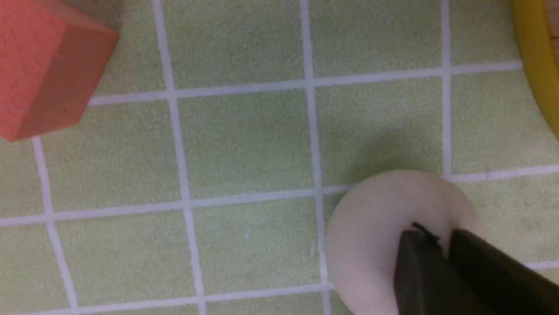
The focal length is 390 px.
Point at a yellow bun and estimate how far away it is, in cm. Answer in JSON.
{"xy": [402, 197], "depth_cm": 11.6}
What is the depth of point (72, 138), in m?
0.14
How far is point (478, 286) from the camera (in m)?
0.09
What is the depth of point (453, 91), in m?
0.14
